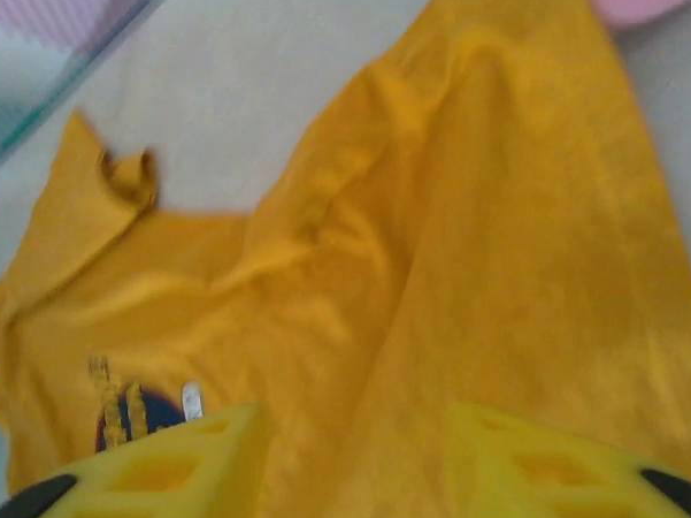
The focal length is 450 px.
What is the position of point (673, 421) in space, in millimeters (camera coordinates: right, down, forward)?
(141, 70, 193)

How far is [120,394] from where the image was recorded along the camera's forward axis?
0.380m

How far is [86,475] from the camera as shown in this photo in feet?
0.212

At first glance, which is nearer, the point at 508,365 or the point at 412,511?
the point at 508,365

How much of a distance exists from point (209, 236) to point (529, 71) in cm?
22.2

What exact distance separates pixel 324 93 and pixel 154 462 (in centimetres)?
23.5

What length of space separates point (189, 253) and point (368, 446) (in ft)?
0.593

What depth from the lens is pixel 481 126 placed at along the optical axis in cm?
22.0

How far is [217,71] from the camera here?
0.999 feet

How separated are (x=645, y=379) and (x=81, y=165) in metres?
0.416

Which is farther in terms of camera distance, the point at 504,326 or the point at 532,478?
the point at 504,326

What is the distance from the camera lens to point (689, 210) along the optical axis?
0.611 feet

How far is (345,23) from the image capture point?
25.6cm

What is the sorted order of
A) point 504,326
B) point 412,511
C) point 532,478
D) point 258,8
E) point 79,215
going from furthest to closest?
point 79,215 > point 258,8 > point 412,511 > point 504,326 > point 532,478

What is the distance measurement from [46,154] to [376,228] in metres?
0.343

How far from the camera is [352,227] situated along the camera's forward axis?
0.853ft

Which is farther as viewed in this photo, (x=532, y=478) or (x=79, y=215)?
(x=79, y=215)

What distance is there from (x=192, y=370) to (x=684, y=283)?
304 millimetres

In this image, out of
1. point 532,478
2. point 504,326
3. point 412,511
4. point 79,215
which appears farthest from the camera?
point 79,215

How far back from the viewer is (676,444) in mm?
193

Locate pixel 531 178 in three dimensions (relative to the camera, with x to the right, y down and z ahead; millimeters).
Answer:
(88, -38, 212)

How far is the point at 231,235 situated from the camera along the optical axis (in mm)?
305

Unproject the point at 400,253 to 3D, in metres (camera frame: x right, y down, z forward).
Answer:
(0.030, -0.003, 0.247)
